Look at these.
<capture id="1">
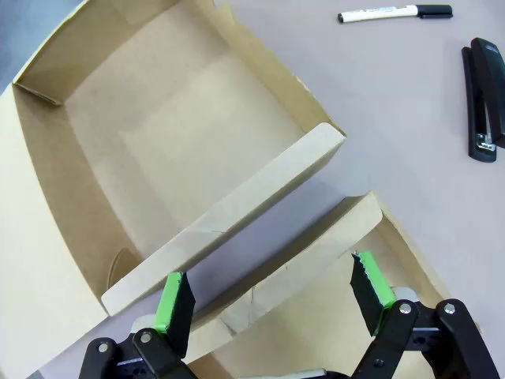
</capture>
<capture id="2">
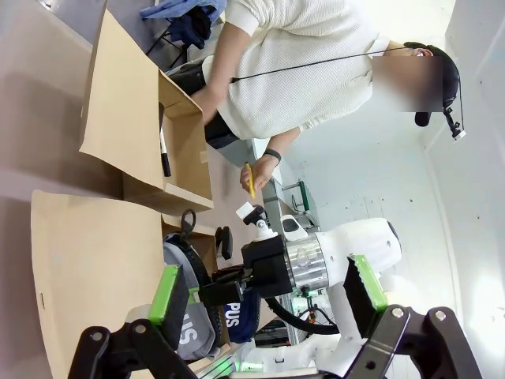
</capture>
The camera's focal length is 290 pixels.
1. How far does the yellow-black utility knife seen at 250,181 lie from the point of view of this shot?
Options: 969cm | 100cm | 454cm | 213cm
100cm
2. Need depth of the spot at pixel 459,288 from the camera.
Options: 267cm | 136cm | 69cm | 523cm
267cm
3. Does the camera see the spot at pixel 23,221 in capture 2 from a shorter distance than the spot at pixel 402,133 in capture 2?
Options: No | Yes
Yes
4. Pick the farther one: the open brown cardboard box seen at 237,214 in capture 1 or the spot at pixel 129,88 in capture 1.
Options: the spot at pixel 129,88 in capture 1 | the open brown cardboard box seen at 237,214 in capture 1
the spot at pixel 129,88 in capture 1
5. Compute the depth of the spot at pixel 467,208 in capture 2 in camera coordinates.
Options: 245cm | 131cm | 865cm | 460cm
245cm
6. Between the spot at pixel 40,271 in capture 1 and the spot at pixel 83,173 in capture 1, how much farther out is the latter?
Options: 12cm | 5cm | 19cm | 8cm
8cm
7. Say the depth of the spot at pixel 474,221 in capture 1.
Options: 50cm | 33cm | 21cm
21cm
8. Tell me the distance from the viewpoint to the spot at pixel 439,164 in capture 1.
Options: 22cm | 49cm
22cm
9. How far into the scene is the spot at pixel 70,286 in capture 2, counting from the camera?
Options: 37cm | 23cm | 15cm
23cm
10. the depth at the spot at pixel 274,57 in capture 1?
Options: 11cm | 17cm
17cm
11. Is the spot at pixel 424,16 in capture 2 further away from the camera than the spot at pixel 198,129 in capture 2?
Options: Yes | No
Yes
